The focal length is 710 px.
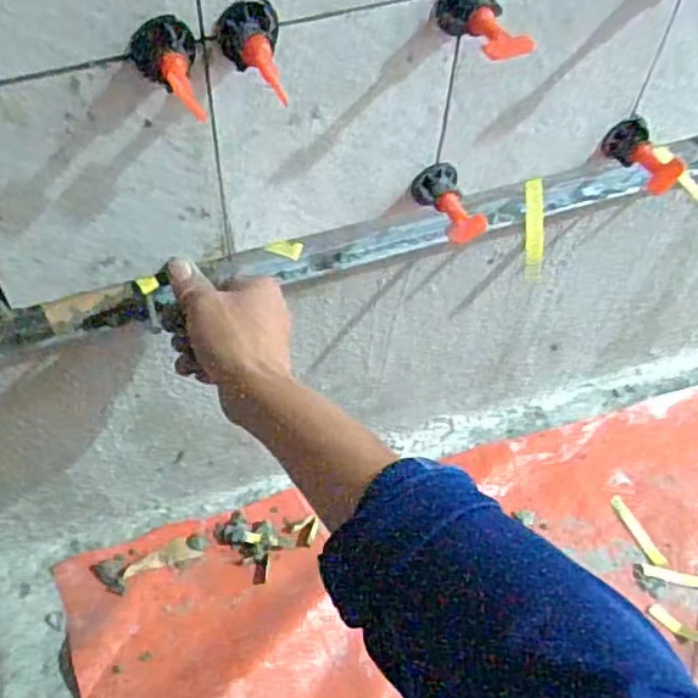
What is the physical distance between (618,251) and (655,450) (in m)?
0.287

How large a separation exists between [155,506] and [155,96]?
0.472 metres

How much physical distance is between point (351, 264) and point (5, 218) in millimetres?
264

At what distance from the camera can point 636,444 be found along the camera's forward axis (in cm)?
86.8

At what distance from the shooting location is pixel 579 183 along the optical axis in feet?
1.998

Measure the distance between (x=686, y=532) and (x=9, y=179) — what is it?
744 mm

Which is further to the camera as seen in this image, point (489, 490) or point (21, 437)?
point (489, 490)

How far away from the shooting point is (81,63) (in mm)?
355

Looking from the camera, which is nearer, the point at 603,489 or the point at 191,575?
the point at 191,575

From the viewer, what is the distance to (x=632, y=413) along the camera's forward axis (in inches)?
34.37

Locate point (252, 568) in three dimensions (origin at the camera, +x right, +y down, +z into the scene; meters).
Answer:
(-0.101, 0.230, 0.723)

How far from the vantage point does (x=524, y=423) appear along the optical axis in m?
0.866

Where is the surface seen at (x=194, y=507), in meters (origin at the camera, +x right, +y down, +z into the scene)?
(-0.169, 0.172, 0.749)

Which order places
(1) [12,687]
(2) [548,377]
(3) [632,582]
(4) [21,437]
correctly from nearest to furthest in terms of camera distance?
(4) [21,437]
(1) [12,687]
(3) [632,582]
(2) [548,377]

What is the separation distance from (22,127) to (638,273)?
23.77 inches

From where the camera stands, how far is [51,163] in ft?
1.268

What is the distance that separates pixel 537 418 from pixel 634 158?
0.391m

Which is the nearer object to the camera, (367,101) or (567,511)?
(367,101)

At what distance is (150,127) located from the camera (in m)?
0.395

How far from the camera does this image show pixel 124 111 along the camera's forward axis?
38.3 cm

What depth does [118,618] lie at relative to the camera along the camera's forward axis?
0.692 m

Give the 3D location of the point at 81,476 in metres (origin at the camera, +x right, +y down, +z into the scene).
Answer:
(-0.258, 0.123, 0.652)

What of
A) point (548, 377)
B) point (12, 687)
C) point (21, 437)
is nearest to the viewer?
point (21, 437)
